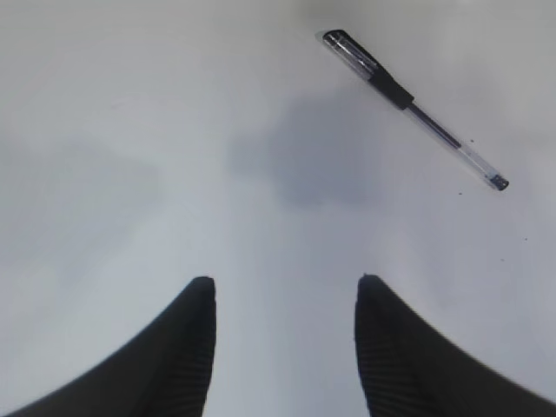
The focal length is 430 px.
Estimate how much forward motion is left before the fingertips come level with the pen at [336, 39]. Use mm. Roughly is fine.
Roughly 183 millimetres
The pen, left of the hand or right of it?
Right
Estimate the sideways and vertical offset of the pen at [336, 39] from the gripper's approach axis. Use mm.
33 millimetres to the right, 67 millimetres up
